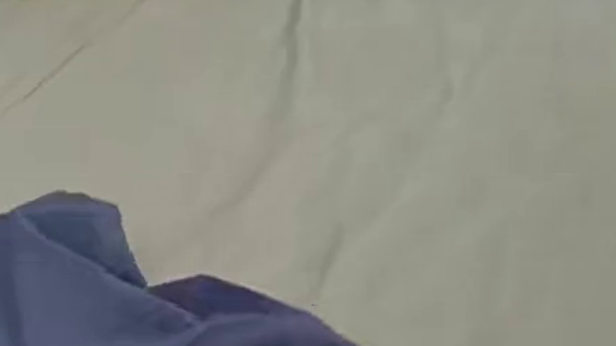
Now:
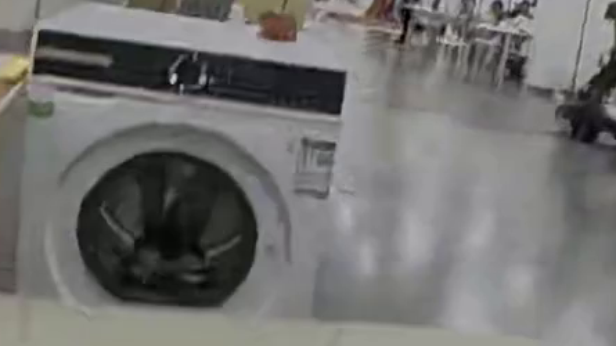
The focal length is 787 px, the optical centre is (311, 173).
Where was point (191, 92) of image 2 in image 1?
out of view
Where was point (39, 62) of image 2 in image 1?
out of view
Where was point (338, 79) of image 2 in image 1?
out of view
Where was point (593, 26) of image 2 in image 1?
out of view
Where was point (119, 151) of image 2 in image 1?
out of view
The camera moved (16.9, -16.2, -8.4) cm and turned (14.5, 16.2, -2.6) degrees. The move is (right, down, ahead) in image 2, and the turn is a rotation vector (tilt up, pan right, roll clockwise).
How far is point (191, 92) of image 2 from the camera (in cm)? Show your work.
Match in image 1: out of view, so can't triangulate
Depth ≈ 140.3 cm
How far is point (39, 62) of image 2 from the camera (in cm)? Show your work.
Match in image 1: out of view, so can't triangulate
Depth ≈ 137.0 cm
